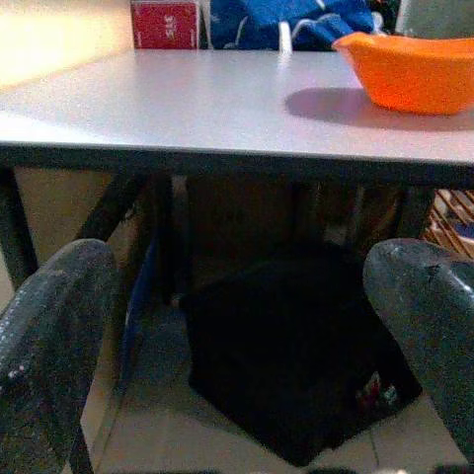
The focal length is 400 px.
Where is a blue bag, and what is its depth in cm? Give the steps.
Position in the image: (243, 24)
Edge pixels: (211, 25), (373, 25)
Span in pixels = 373 - 211 = 162 px
True span ≈ 36.7 cm
Depth = focal length · true span / span in pixels = 400 · 36.7 / 162 = 90.6 cm
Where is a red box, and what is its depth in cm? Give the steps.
Position in the image: (164, 25)
Edge pixels: (132, 24), (198, 24)
Span in pixels = 198 - 132 = 66 px
True span ≈ 15.2 cm
Depth = focal length · true span / span in pixels = 400 · 15.2 / 66 = 92.1 cm
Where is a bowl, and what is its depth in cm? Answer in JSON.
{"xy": [442, 88], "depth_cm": 33.9}
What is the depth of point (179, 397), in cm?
91.7
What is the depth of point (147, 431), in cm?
85.1
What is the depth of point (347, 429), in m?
0.81
